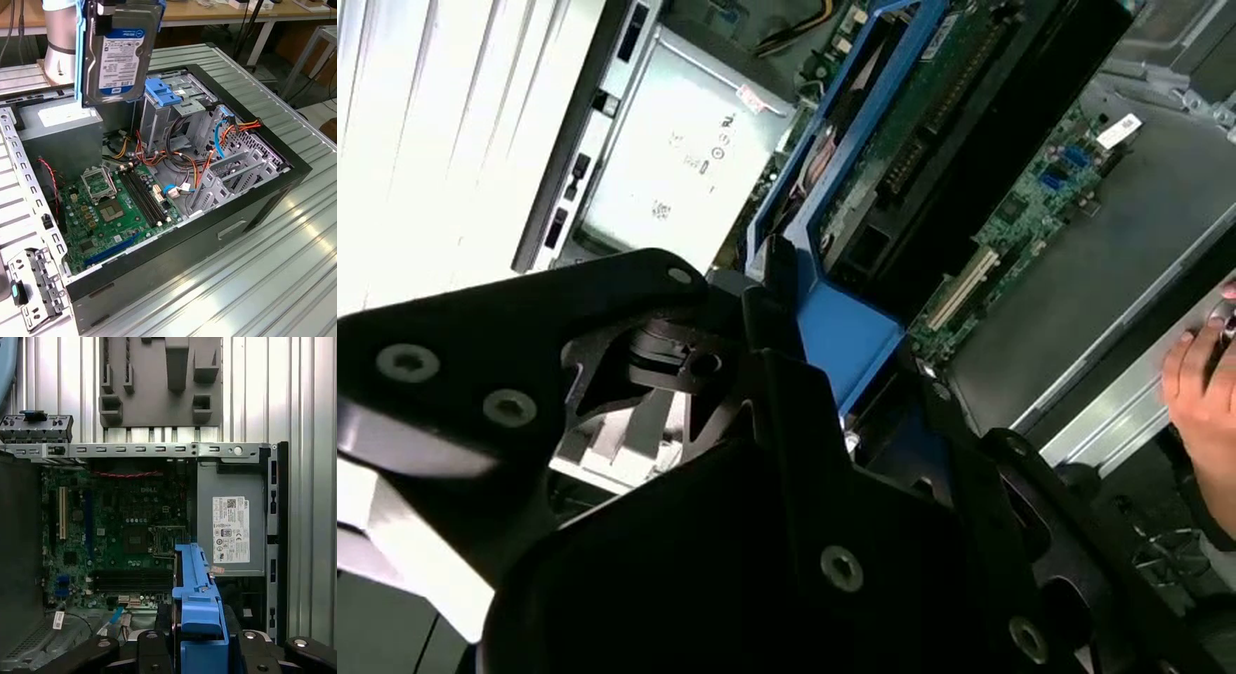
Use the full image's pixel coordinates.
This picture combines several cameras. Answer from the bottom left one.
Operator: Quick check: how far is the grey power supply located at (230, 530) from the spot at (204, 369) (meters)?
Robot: 0.270 meters
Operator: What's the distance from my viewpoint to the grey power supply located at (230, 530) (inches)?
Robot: 12.7 inches
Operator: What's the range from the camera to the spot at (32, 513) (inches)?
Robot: 17.4 inches
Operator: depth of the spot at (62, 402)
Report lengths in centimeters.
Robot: 49.0 centimeters
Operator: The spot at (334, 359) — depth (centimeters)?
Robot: 47.4 centimeters
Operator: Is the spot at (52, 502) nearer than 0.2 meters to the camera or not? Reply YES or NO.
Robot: NO
